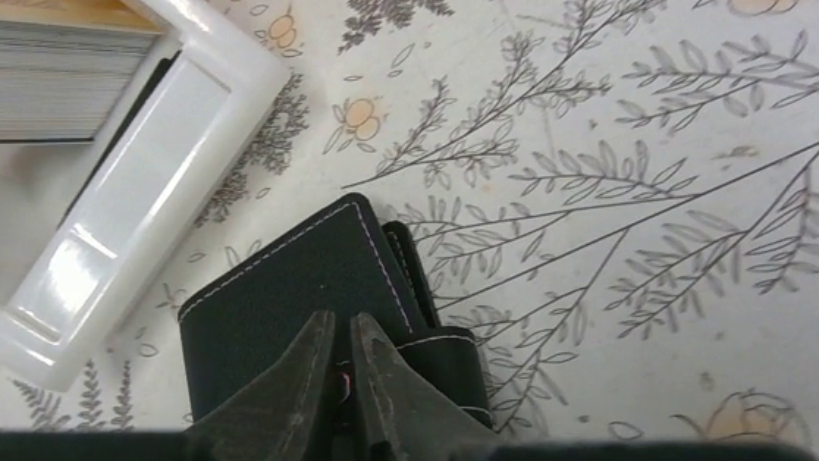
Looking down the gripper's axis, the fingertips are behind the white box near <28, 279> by 3 centimetres.
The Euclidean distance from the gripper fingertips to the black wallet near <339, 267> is 2 centimetres.
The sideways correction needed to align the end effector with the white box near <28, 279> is 9 centimetres to the left.
